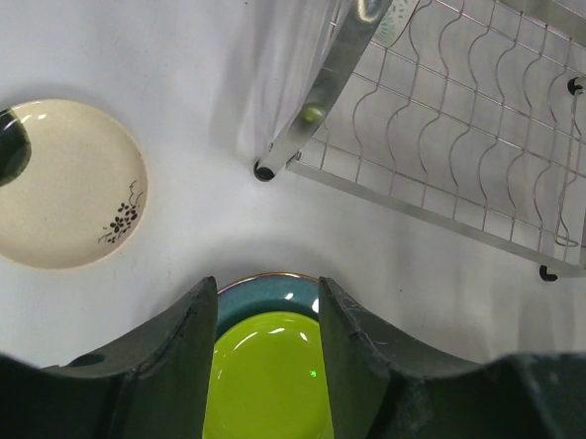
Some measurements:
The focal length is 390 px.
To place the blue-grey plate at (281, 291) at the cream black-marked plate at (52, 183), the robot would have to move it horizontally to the left in the image.
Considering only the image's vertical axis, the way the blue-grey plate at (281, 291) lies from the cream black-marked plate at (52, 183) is down.
